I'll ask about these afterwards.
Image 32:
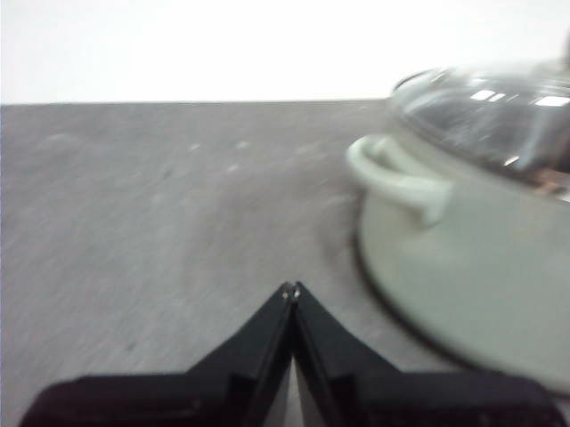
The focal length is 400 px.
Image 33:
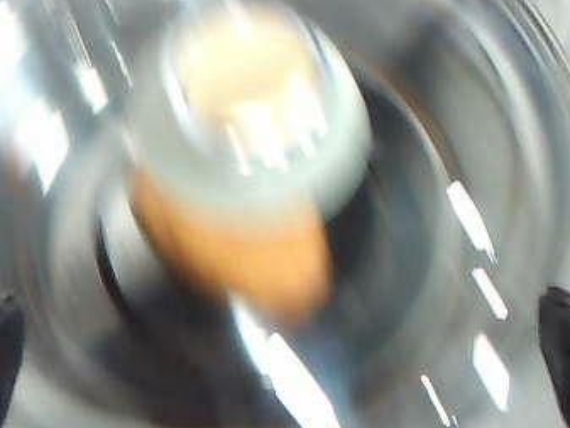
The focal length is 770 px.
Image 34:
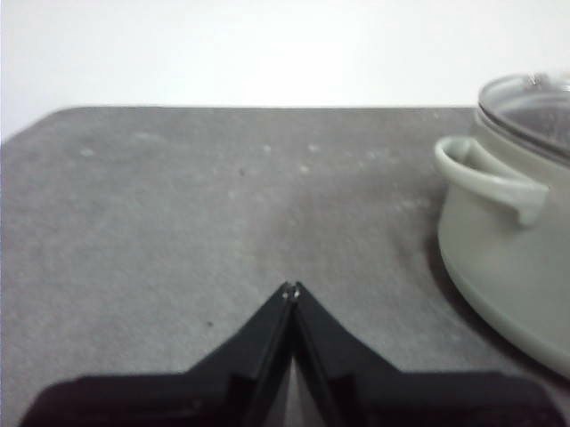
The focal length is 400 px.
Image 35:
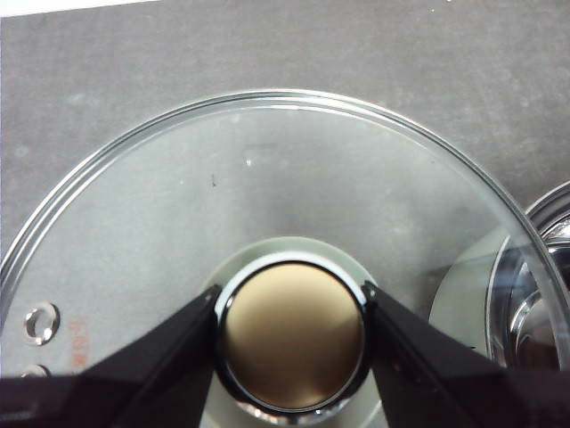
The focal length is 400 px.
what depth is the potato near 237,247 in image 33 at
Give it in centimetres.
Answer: 27.9 cm.
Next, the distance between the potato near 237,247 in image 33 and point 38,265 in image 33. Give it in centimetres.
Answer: 8.8 cm.
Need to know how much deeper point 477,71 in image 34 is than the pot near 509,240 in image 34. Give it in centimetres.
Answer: 48.5 cm.
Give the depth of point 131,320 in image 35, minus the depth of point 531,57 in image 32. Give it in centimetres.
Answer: -39.3 cm.
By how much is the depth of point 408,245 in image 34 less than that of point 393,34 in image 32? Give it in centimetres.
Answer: 34.5 cm.
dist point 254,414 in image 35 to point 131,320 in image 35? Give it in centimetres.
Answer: 32.1 cm.
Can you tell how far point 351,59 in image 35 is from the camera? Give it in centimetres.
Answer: 50.7 cm.
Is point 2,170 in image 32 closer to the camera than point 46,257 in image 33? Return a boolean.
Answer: False
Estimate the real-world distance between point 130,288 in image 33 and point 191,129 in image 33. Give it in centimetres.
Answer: 14.6 cm.
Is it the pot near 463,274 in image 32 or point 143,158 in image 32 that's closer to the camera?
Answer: The pot near 463,274 in image 32.
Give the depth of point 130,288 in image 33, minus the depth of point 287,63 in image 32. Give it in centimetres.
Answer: -37.1 cm.
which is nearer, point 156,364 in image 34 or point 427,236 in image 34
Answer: Point 156,364 in image 34.
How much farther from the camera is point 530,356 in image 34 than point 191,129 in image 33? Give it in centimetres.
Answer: 3.7 cm.
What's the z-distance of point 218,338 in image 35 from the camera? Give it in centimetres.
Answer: 11.0 cm.
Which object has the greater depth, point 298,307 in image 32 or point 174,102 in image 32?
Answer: Point 174,102 in image 32.
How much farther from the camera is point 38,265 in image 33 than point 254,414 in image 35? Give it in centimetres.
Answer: 20.7 cm.
